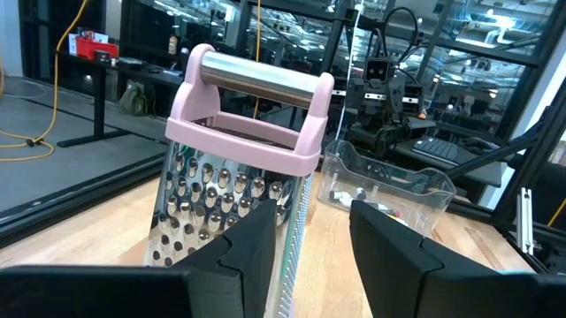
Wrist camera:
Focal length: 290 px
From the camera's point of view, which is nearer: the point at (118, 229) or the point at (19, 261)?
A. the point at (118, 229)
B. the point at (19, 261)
B. the point at (19, 261)
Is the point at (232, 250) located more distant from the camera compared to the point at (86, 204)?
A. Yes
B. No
B. No
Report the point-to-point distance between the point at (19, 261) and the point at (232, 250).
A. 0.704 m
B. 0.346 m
B. 0.346 m
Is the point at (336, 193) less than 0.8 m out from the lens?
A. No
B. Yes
B. Yes
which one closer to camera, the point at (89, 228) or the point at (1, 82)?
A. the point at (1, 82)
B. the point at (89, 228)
B. the point at (89, 228)
